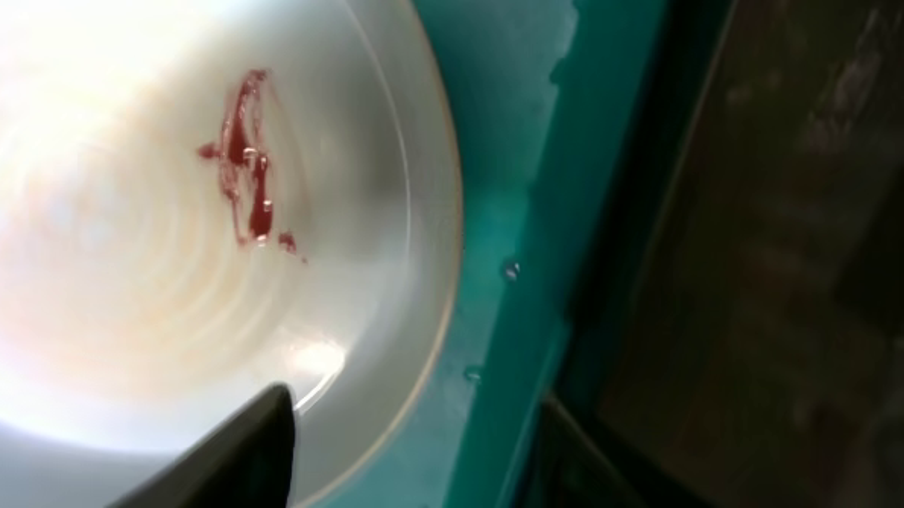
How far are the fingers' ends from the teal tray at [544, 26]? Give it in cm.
8.7 cm

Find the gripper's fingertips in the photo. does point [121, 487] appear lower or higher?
lower

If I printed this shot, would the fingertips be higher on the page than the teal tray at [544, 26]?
no

